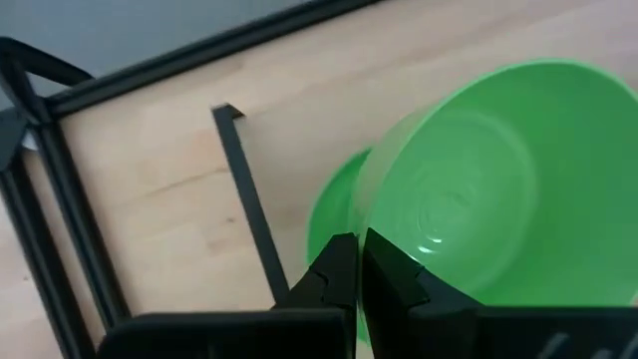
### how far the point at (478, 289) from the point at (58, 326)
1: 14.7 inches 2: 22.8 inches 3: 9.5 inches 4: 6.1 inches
1

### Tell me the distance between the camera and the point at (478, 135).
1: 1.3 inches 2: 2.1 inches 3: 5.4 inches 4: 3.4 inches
3

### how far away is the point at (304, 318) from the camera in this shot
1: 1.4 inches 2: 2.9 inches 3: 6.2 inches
1

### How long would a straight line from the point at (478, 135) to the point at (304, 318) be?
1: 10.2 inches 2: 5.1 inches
2

